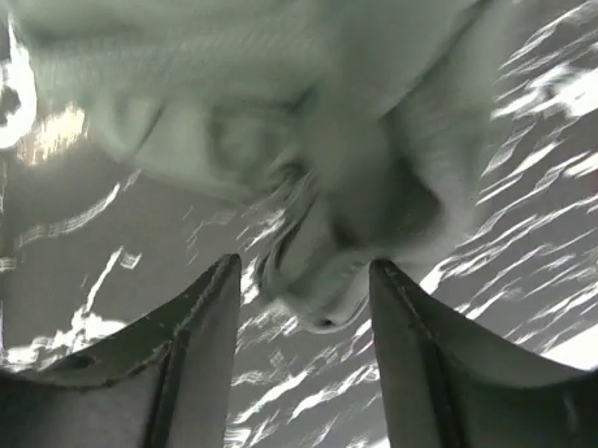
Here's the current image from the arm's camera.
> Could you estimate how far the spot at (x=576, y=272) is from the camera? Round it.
about 35 cm
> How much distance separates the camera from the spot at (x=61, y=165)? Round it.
about 18 cm
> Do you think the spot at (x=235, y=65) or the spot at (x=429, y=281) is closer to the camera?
the spot at (x=235, y=65)
